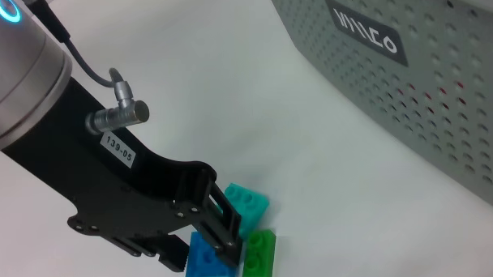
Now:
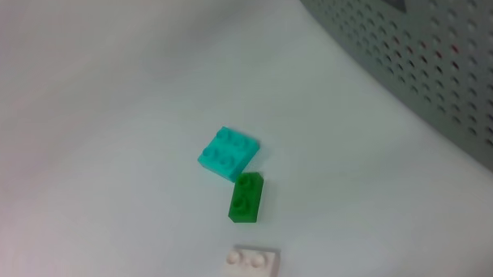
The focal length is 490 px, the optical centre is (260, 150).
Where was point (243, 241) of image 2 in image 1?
out of view
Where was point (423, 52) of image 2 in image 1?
[429, 103]
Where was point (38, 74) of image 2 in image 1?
hidden
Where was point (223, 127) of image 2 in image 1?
[231, 184]
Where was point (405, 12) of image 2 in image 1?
[406, 66]
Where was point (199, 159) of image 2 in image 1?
hidden
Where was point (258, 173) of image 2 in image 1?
[270, 230]
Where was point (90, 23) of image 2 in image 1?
[92, 85]
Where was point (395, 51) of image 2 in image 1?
[399, 101]
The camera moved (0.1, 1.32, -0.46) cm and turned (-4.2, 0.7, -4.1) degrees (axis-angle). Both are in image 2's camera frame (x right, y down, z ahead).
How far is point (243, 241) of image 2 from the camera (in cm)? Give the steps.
Same point in image 1: out of view, so can't triangulate
Estimated depth ≈ 30.0 cm
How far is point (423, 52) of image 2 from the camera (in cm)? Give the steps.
Same point in image 1: (429, 103)
Lens distortion: small
Corrected for the turn = (429, 103) rotated by (4.2, -0.7, 4.1) degrees = (428, 79)
Shift in y = 79 - 52 = 27 px
Pixels from centre = 79 - 150 = -71 px
Depth = (focal length × move down - pixels from centre × move ahead) / shift = (490 × 1.32 - (-71) × (-0.46)) / 27 = (646.8 - 32.66) / 27 = 614.14 / 27 = 22.7 cm
